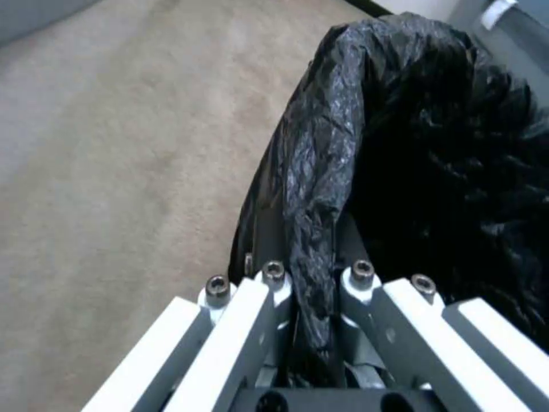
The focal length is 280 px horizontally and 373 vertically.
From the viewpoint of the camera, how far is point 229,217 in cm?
47.9

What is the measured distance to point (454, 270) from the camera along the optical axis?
0.726 ft

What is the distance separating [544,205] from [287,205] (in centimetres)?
19.0

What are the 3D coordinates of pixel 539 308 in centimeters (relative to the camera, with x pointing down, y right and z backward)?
(5.2, 18.0, -18.7)

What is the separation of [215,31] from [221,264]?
0.561m

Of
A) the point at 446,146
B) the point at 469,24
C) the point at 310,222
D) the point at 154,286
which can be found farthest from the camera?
the point at 469,24

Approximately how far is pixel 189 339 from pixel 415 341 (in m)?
0.056

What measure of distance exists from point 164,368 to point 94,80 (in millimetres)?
589

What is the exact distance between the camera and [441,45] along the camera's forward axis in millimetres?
154

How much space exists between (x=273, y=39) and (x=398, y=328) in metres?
0.915

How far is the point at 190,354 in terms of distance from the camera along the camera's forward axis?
7.4 centimetres

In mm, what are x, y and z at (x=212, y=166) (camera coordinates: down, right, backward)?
(-56, -116, -523)

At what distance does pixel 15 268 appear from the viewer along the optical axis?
1.073ft

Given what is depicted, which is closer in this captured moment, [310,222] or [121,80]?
[310,222]

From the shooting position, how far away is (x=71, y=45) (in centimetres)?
54.0

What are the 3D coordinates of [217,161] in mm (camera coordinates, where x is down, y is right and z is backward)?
(-63, -109, -532)

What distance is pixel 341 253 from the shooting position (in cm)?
9.5

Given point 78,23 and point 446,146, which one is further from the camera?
point 78,23

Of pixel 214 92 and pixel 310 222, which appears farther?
pixel 214 92

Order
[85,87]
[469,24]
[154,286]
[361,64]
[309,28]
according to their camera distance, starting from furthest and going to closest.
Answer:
1. [469,24]
2. [309,28]
3. [85,87]
4. [154,286]
5. [361,64]

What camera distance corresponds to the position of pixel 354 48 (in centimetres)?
13.2

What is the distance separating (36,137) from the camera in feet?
1.370
